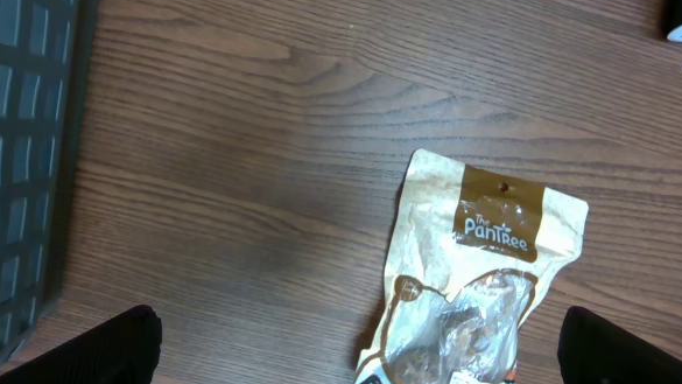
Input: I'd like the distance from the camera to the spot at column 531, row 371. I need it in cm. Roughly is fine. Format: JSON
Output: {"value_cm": 33}
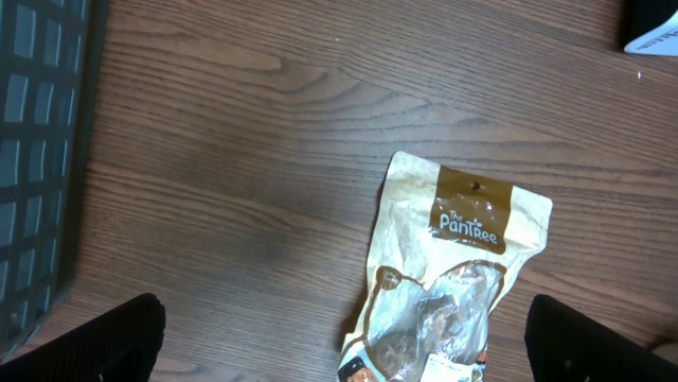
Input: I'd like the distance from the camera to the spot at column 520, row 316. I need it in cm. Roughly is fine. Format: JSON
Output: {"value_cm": 9}
